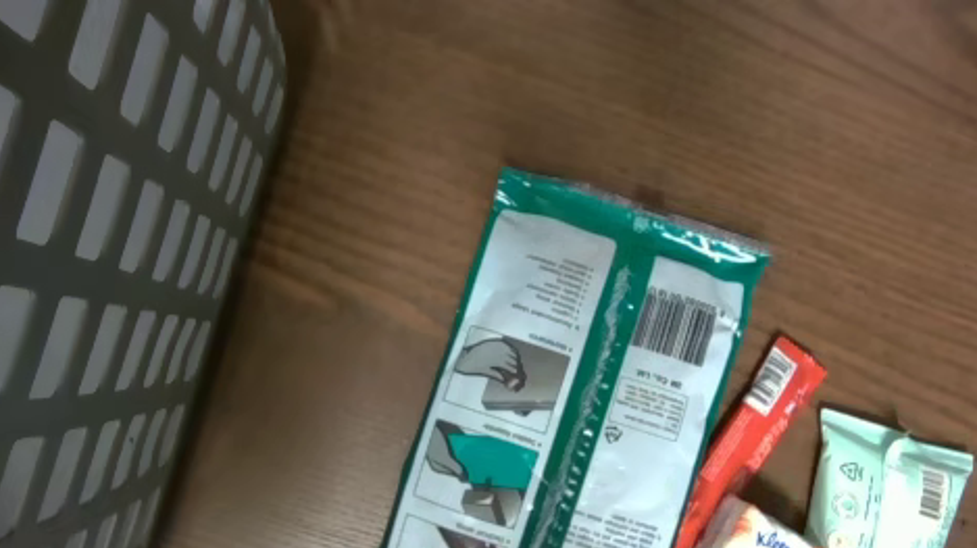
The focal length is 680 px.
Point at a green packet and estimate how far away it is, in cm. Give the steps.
Location: (603, 313)
Edge pixels: (411, 454), (673, 538)
Size in the image = √((673 − 411)² + (538 − 454)²) = 275 px
Real size ≈ 13.1 cm
Distance = focal length × real size ÷ size in the image = 680 × 13.1 ÷ 275 = 32.4 cm
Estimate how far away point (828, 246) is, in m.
0.355
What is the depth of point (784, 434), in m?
0.350
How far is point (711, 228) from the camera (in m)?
0.350
